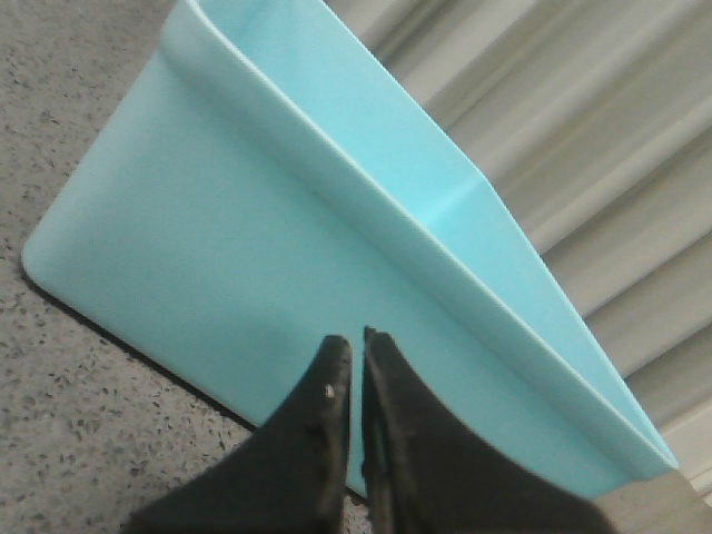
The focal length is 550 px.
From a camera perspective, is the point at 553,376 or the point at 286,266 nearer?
the point at 286,266

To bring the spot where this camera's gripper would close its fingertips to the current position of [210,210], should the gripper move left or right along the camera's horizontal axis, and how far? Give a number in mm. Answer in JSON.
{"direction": "left", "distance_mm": 41}

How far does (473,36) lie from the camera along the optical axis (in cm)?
57.8

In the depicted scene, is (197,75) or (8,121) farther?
(8,121)

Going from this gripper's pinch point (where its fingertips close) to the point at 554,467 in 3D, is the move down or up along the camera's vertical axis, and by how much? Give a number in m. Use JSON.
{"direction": "down", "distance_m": 0.051}

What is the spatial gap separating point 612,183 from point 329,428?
2.170 feet

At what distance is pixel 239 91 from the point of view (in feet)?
0.455

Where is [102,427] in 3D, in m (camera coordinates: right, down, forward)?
(-0.073, 0.053, 0.160)

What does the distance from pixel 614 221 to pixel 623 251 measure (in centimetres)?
4.1

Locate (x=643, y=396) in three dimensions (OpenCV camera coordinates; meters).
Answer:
(0.437, 0.231, 0.845)

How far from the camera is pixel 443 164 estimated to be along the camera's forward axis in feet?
1.485

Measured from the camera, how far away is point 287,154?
0.147 meters

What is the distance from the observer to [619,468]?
0.209 meters

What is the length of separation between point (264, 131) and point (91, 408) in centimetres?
9.5

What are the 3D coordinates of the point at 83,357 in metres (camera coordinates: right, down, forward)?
(-0.084, 0.035, 0.170)

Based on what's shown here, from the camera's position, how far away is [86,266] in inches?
6.55

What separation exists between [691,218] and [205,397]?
68.3cm

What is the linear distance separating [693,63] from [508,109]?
202mm

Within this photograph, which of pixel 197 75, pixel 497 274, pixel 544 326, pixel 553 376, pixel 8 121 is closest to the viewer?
pixel 197 75

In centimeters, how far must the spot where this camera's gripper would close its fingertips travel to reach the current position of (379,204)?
5.9

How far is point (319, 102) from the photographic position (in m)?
0.424

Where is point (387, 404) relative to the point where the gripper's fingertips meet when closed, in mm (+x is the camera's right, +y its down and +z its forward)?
(5, -8, -32)

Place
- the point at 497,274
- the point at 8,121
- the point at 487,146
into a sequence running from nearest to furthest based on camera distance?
the point at 8,121 < the point at 497,274 < the point at 487,146

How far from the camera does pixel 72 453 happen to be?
0.149 m

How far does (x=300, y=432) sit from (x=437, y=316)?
10.6 centimetres

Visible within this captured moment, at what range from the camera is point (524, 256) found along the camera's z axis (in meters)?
0.362

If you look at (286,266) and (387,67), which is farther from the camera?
(387,67)
